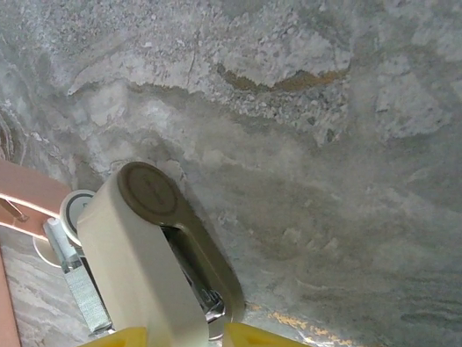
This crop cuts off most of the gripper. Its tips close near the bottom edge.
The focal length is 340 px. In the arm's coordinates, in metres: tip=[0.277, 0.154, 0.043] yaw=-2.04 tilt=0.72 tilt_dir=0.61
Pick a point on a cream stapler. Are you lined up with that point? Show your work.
Cream stapler: at (138, 255)
Where the gripper would land, going straight down: (186, 341)
Gap right in the image ≈ -0.015 m
Gap up in the image ≈ 0.023 m
Image right, in the arm's axes = (cos(yaw), sin(yaw)) = (cos(-2.04), sin(-2.04)) = (-0.452, -0.892)
Image up, in the arm's axes = (-sin(yaw), cos(yaw)) = (0.892, -0.452)
Move = gap right × image right + gap up × image up = -0.015 × (-0.452, -0.892) + 0.023 × (0.892, -0.452) = (0.027, 0.003) m
Target = tip + move = (0.277, 0.154) + (0.027, 0.003) = (0.304, 0.157) m
Length of the move = √(0.027² + 0.003²) = 0.027 m
Lined up (within 0.02 m)? 0.027 ≥ 0.02, so no
